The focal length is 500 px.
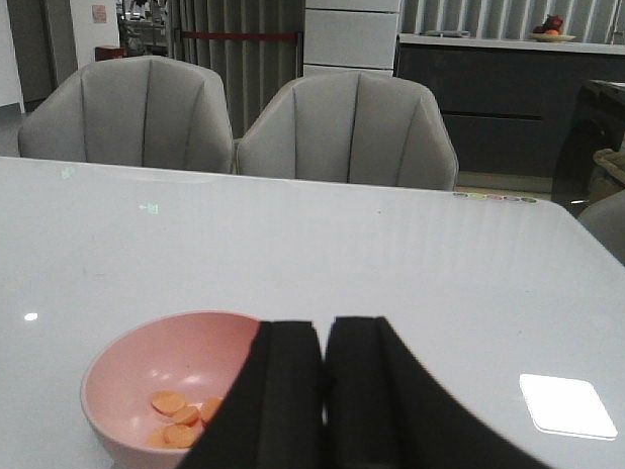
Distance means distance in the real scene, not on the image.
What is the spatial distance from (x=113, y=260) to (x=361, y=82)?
766 millimetres

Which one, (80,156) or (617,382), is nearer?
(617,382)

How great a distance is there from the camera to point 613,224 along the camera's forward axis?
71.1 cm

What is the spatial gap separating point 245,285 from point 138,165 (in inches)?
31.28

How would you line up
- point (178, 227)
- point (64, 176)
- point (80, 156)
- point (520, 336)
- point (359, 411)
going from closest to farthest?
point (359, 411)
point (520, 336)
point (178, 227)
point (64, 176)
point (80, 156)

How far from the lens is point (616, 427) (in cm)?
37.6

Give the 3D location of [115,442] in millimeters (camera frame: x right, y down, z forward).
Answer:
(-103, 108, 265)

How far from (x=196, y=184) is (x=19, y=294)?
382 millimetres

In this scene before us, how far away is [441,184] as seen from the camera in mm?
1006

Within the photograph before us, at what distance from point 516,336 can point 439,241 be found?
0.703 feet

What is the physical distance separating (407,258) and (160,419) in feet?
1.193

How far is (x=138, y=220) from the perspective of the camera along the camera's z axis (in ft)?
2.270

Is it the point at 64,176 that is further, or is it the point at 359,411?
the point at 64,176

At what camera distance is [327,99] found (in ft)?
3.740

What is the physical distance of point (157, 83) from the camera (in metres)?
1.181

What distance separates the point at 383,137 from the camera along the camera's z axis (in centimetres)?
111.1

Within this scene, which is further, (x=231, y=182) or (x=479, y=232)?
(x=231, y=182)

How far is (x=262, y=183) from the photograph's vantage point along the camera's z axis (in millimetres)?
865

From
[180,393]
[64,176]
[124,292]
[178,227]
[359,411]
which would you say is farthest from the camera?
[64,176]

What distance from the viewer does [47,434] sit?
0.344m

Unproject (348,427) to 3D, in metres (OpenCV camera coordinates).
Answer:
(0.006, 0.031, 0.082)

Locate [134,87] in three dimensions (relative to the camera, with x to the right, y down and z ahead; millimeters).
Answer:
(-426, -351, 1185)

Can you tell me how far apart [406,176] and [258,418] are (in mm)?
1035
